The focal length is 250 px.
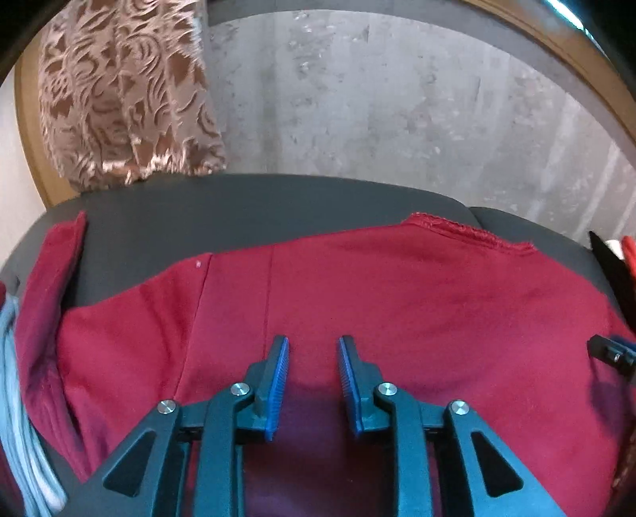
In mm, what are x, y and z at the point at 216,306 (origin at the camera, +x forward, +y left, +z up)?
(153, 63, -21)

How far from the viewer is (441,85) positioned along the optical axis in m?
0.246

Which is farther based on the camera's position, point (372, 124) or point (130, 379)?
point (372, 124)

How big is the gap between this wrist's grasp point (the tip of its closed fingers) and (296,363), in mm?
16

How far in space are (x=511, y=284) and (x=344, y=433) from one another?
0.171 metres

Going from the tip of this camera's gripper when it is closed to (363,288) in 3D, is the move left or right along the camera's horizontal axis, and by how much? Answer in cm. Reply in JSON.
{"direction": "right", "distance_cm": 3.4}

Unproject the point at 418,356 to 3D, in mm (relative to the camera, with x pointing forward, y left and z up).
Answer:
(120, -59, -45)

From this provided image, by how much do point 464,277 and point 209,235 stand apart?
22.3 cm

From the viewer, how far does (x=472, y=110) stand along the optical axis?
0.856ft

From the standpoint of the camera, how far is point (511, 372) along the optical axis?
0.337 ft

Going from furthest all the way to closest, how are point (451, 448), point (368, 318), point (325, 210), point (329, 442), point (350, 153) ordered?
point (350, 153), point (325, 210), point (368, 318), point (329, 442), point (451, 448)

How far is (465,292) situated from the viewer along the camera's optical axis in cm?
15.1

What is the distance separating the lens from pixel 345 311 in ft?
0.486

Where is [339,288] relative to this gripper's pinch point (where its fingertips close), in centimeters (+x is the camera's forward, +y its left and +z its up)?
(3.1, -1.9, 2.6)

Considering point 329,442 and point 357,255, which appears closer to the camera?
point 329,442

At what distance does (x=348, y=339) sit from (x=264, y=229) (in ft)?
0.462

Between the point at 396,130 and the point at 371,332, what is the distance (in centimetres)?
33.6

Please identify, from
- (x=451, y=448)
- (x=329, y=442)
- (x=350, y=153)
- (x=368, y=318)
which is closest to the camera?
(x=451, y=448)

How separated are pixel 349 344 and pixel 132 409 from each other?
13.8 cm

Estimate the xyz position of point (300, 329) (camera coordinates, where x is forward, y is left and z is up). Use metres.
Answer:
(0.141, 0.007, -0.032)

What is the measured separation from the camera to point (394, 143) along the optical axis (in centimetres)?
33.9

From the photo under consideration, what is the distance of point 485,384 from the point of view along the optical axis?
101 millimetres

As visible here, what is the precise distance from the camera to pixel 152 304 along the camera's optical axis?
0.157 m

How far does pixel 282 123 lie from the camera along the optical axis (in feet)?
1.101

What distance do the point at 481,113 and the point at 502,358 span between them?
0.378m

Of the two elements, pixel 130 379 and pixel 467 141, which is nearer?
pixel 130 379

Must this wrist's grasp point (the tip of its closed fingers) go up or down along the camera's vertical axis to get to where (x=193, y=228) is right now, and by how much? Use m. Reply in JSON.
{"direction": "up", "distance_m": 0.081}
